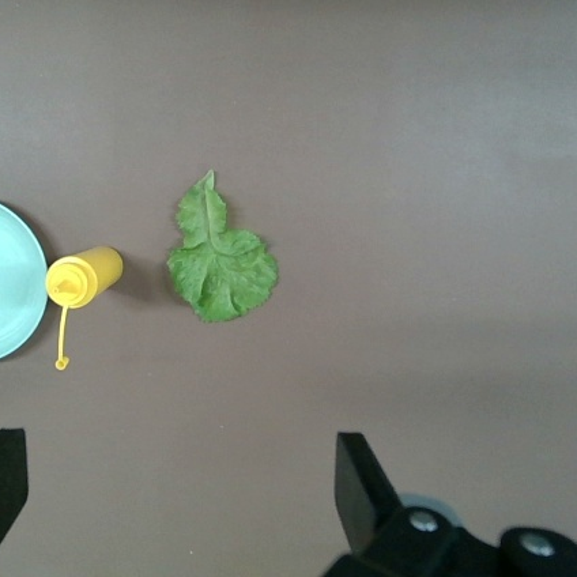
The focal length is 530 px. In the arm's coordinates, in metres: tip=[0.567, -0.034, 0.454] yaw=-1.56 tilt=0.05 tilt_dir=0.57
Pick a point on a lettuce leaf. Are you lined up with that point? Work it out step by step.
Lettuce leaf: pixel (222, 270)
Where the gripper would land: (217, 274)
Error right in the picture: about 0.005 m
Error up in the picture: about 0.006 m
Picture right, in the arm's axes = (cos(yaw), sin(yaw)) = (cos(-1.56), sin(-1.56)) = (0.011, -1.000)
Picture up, in the arm's axes = (-sin(yaw), cos(yaw)) = (1.000, 0.011)
Move = error right * picture right + error up * picture up = 0.005 * (0.011, -1.000) + 0.006 * (1.000, 0.011) = (0.006, -0.005) m
Goal = tip + move = (0.567, -0.034) + (0.006, -0.005) = (0.573, -0.039) m
Length of the move = sqrt(0.006^2 + (-0.005)^2) = 0.008 m
Lined up (within 0.02 m)? 0.008 < 0.02, so yes
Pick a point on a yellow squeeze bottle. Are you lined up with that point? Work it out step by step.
Yellow squeeze bottle: pixel (76, 278)
Where the gripper would land: (217, 274)
Error right in the picture: about -0.122 m
Error up in the picture: about 0.015 m
Picture right, in the arm's axes = (cos(yaw), sin(yaw)) = (cos(-1.56), sin(-1.56)) = (0.011, -1.000)
Picture up, in the arm's axes = (-sin(yaw), cos(yaw)) = (1.000, 0.011)
Move = error right * picture right + error up * picture up = -0.122 * (0.011, -1.000) + 0.015 * (1.000, 0.011) = (0.014, 0.122) m
Goal = tip + move = (0.567, -0.034) + (0.014, 0.122) = (0.581, 0.088) m
Length of the move = sqrt(0.014^2 + 0.122^2) = 0.123 m
Lined up (within 0.02 m)? 0.123 >= 0.02, so no
